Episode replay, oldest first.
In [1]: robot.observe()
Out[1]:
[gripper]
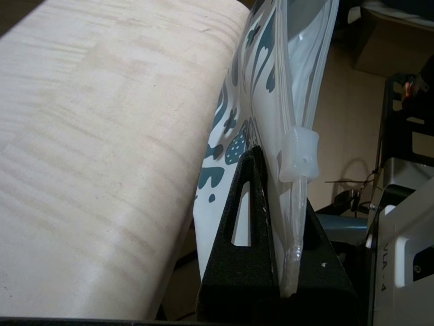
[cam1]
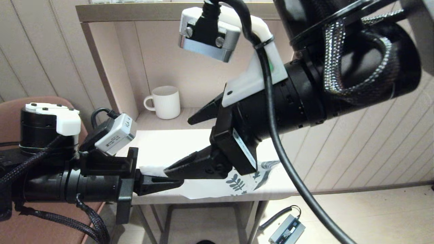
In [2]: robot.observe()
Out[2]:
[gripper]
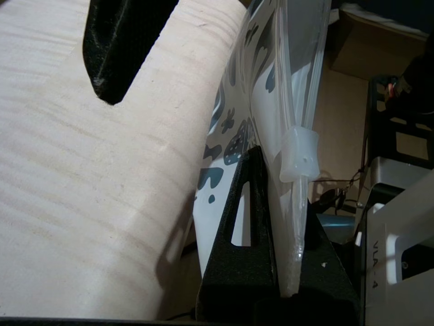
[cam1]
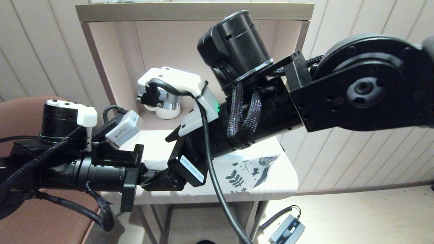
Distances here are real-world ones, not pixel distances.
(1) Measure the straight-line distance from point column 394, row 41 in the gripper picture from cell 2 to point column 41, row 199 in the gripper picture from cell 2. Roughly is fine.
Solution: 55 inches
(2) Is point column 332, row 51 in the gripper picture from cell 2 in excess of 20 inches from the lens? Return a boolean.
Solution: True
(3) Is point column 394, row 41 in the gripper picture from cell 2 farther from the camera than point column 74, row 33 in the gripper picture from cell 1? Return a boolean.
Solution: True
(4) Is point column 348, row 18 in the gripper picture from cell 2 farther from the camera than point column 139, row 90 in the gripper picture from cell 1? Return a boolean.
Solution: True
